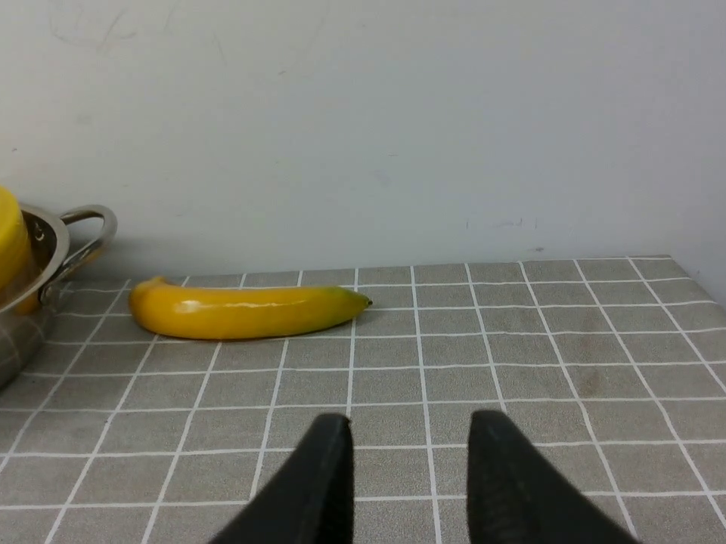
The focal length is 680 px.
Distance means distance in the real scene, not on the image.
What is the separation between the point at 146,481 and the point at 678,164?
1.533 ft

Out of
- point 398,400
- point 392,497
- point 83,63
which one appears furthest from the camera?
point 83,63

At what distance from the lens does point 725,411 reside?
1.331 ft

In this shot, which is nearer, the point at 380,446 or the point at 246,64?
the point at 380,446

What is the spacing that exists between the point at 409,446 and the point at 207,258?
284 millimetres

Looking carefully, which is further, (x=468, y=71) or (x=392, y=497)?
(x=468, y=71)

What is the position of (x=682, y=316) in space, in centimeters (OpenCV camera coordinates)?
(24.0, 3.4, 50.7)

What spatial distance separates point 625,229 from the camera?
0.590 meters

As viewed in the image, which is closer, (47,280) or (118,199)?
(47,280)

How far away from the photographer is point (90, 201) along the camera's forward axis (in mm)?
571

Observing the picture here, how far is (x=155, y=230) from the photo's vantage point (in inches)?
22.94

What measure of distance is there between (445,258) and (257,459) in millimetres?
279

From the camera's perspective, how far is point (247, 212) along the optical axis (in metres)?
0.577

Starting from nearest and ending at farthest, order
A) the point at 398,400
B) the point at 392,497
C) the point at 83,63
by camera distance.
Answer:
1. the point at 392,497
2. the point at 398,400
3. the point at 83,63

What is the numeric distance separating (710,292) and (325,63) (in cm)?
40.1

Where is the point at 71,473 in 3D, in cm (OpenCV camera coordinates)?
(-15.9, 11.0, 38.1)

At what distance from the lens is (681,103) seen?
53.7 centimetres

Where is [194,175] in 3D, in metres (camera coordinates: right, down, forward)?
(-0.136, -0.078, 0.562)

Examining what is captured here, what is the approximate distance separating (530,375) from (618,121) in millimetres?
232

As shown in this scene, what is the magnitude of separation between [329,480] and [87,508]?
313 millimetres

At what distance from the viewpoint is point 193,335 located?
19.26 inches

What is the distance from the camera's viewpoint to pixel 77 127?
54.3 cm

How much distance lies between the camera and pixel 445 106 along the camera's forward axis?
537mm
